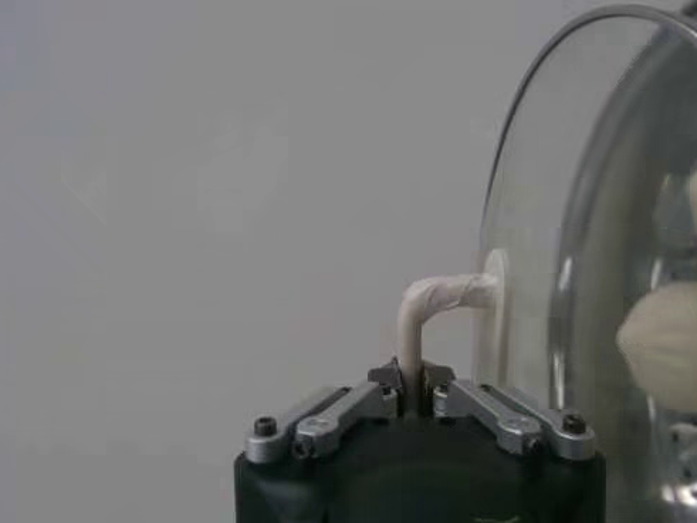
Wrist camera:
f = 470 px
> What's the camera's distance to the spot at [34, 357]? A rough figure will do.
about 53 centimeters
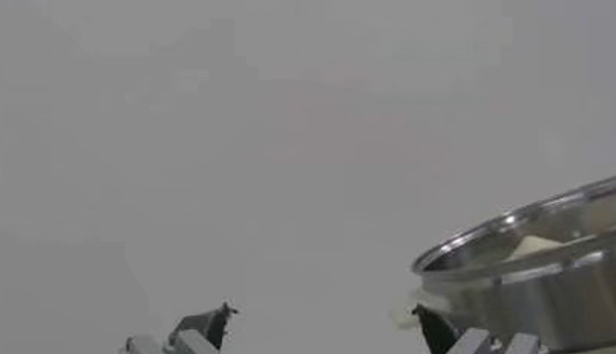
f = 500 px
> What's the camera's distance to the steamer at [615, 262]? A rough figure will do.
about 31 centimeters
